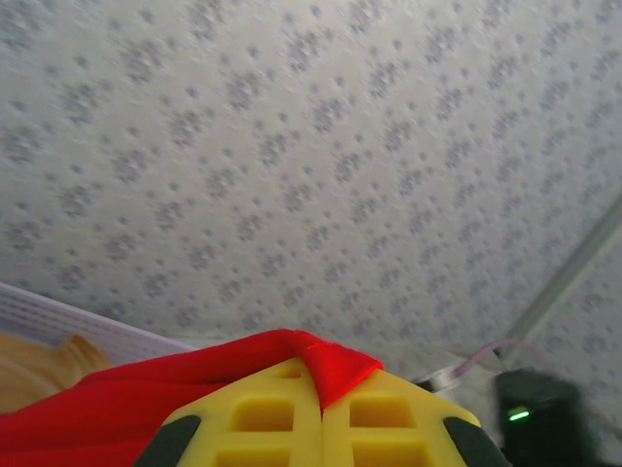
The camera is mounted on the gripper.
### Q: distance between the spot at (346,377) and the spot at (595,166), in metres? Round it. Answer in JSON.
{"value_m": 0.83}

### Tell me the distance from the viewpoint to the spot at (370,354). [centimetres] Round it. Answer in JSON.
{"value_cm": 78}

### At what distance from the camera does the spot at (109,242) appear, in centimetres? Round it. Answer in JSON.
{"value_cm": 54}

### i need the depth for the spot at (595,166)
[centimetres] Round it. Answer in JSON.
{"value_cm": 71}

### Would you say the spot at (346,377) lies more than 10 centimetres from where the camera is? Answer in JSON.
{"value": false}

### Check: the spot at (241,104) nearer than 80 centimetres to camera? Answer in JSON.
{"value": true}

